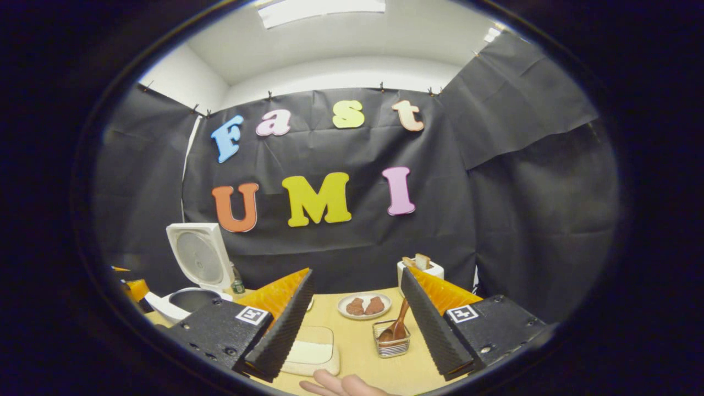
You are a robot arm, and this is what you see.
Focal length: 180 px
I'd like the distance from the camera to the surface at 336,110. (Unit: centimetres) Answer in a sentence. The surface at 336,110 appears at a camera distance of 98.3 cm.
In the actual world, the surface at 336,110 is how far from the surface at 391,177 (centimetres)? Answer in a sentence. The surface at 336,110 and the surface at 391,177 sit about 60.0 cm from each other.
How far is the surface at 411,221 from the surface at 475,212 (centimetres)? Answer in a sentence. Taking depth into account, the surface at 411,221 and the surface at 475,212 are 44.2 cm apart.
Quick one: depth of the surface at 391,177 (centimetres)? Answer in a sentence. The range from the camera to the surface at 391,177 is 99.6 cm.
In three-dimensional space, how far apart are the surface at 231,95 and the surface at 352,256 (centimetres)? Answer in a sentence. In the real scene, the surface at 231,95 and the surface at 352,256 are separated by 224.8 cm, point to point.
Work out how far the surface at 411,221 is from the camera's viewpoint. (Unit: centimetres) Answer in a sentence. From where the picture was taken, the surface at 411,221 is about 99.6 cm away.
